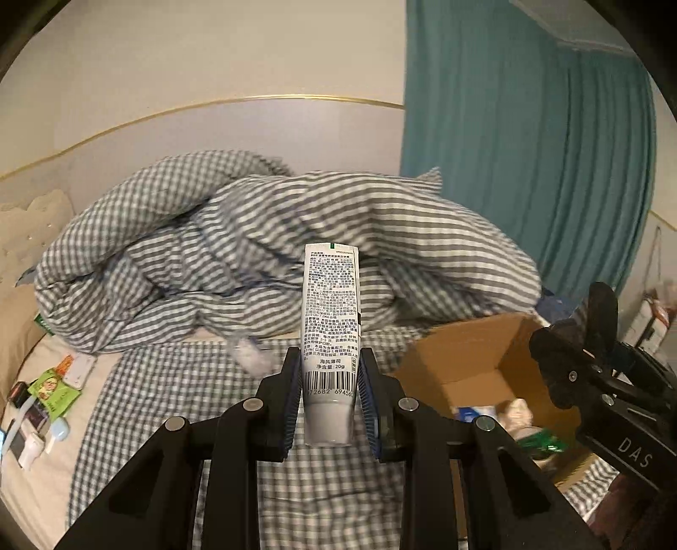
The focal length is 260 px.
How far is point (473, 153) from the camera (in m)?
1.306
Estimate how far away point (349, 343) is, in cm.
12.1
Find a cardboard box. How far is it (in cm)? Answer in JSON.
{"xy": [478, 361], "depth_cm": 41.5}
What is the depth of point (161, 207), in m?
0.405
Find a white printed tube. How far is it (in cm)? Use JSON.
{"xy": [330, 323], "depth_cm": 12.8}
